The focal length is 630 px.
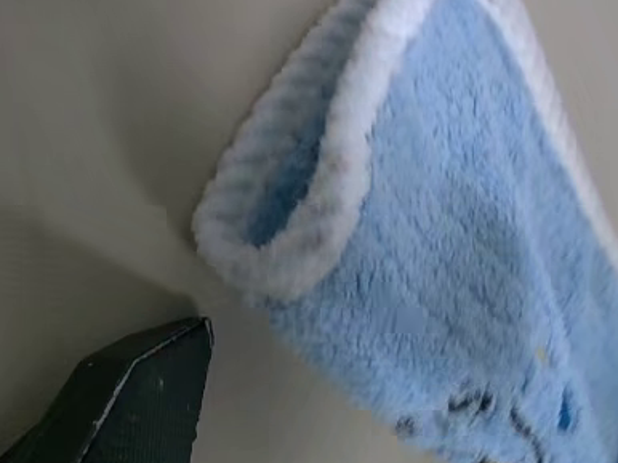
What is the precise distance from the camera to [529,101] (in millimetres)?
143

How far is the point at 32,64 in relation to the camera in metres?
0.084

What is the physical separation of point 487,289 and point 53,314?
7.7cm

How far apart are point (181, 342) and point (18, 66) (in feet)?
0.130

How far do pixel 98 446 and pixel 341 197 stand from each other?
4.4 cm

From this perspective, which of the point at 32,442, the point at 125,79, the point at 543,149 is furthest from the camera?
the point at 543,149

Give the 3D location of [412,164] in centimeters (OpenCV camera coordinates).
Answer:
(1.8, -1.1, 10.8)

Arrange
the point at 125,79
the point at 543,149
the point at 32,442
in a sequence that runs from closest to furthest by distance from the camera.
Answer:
1. the point at 32,442
2. the point at 125,79
3. the point at 543,149

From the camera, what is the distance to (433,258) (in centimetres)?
10.9

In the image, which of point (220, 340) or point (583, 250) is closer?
point (220, 340)

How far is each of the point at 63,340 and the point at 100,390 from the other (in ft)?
0.061

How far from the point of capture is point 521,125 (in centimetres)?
13.9

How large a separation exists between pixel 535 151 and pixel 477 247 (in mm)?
39

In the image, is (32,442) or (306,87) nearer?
(32,442)

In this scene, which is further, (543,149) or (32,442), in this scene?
(543,149)

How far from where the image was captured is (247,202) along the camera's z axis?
0.096m

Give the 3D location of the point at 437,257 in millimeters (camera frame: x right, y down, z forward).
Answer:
(23, 5, 110)

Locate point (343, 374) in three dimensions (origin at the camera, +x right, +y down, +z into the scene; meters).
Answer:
(0.005, 0.022, 0.097)

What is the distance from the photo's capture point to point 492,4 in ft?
0.429

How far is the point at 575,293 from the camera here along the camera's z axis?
16.3cm

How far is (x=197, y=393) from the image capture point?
0.089m

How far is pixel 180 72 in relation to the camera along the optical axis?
9.6 cm

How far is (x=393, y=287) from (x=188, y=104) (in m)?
0.041
